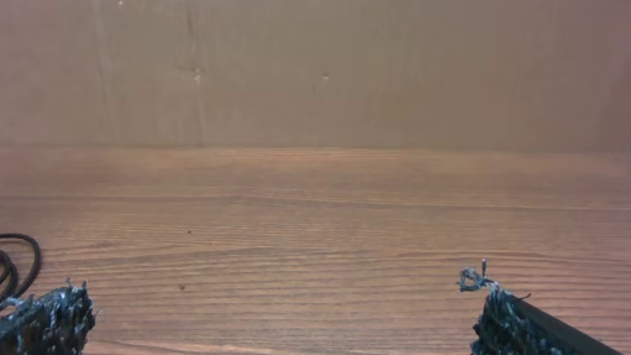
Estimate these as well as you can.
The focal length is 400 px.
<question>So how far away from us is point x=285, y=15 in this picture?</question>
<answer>54.7cm</answer>
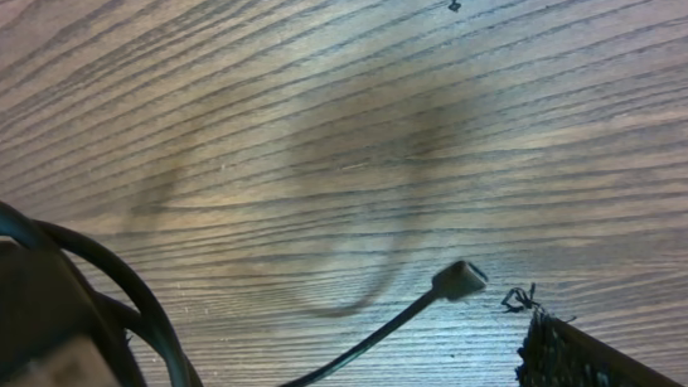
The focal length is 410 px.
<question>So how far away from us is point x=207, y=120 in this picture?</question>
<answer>20.3cm</answer>
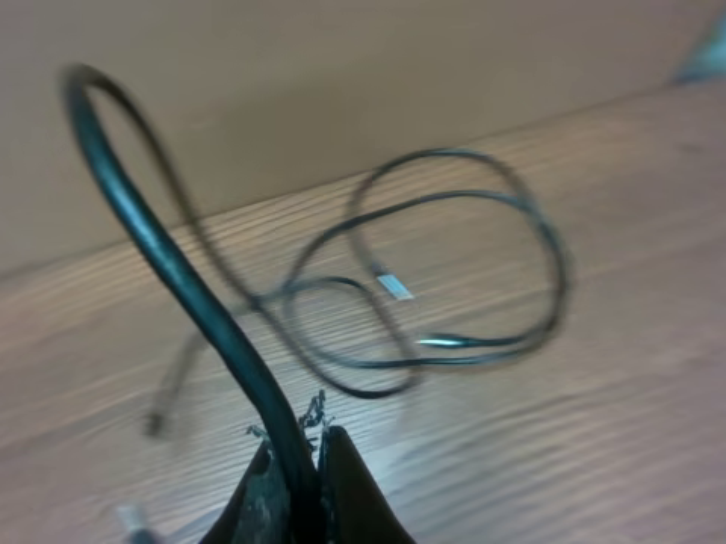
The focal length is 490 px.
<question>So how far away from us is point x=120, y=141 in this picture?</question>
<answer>35.5cm</answer>
